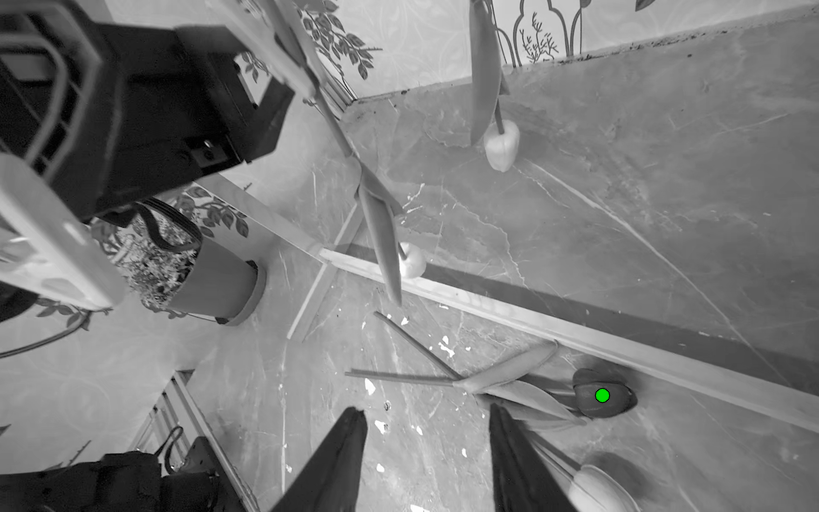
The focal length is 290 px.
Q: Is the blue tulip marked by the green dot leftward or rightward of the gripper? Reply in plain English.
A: It's right for the blue tulip marked by the green dot.
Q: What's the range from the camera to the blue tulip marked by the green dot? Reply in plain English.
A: Maybe 223 millimetres.
